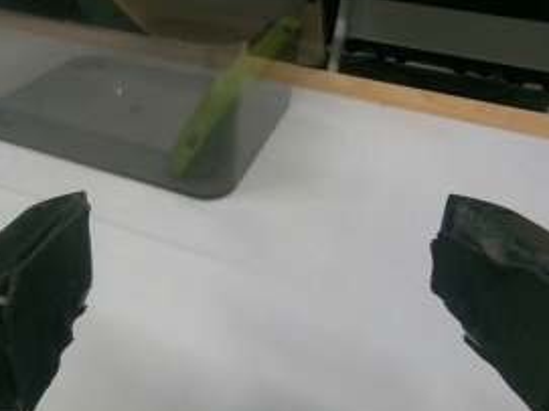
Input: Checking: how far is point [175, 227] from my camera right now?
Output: approx. 25.0 cm
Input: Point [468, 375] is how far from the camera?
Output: approx. 20.3 cm
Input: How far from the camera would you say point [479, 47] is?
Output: approx. 152.8 cm
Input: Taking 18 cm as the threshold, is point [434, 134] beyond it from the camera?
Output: yes
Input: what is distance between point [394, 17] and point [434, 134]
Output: approx. 133.3 cm
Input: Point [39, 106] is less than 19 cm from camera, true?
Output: no
